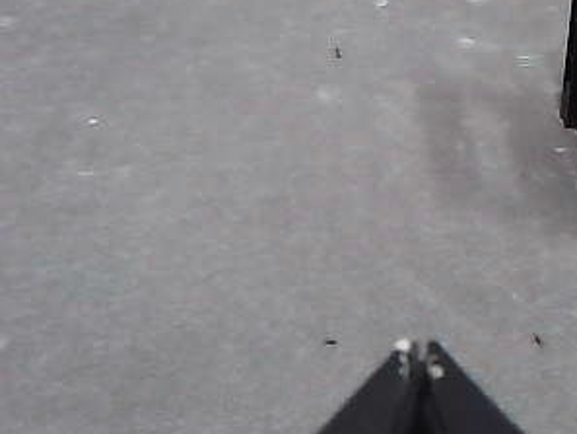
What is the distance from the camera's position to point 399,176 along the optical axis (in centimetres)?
39.7

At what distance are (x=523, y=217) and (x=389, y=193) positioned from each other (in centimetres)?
6.1

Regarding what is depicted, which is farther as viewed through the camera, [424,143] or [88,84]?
[88,84]

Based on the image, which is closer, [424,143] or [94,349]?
[94,349]

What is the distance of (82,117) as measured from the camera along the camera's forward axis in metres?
0.467

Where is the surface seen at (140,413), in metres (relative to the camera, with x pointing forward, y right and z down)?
(0.294, -0.046, 0.062)

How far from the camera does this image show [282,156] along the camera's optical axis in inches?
16.55

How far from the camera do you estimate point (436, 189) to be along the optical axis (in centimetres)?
38.6

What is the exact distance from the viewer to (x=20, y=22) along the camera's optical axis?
1.906ft

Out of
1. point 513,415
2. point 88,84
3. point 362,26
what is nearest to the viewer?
point 513,415

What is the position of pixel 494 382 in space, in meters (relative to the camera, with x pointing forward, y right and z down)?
(0.287, 0.068, 0.055)

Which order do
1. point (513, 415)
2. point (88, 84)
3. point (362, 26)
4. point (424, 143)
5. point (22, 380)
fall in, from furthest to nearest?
1. point (362, 26)
2. point (88, 84)
3. point (424, 143)
4. point (22, 380)
5. point (513, 415)

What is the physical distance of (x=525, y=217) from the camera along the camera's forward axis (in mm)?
363

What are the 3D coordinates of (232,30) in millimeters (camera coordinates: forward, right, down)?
(552, -34, -115)

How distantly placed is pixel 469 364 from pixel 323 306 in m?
0.061

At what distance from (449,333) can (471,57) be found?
9.28 inches

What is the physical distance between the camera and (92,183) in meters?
0.413

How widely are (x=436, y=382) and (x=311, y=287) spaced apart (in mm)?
226

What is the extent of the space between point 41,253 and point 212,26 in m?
0.236

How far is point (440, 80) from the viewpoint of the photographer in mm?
476

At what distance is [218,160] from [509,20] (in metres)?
0.228

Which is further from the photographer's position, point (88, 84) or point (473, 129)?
point (88, 84)

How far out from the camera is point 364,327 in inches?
12.44
